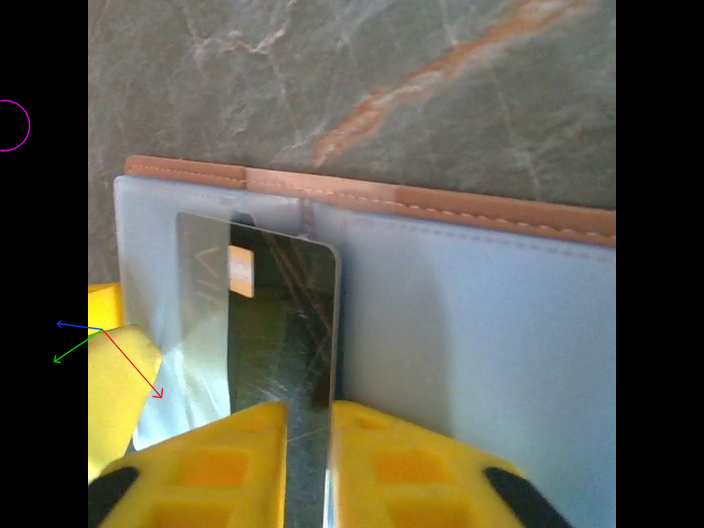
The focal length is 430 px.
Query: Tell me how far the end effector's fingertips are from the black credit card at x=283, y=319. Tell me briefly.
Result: Around 23 mm, I'd say.
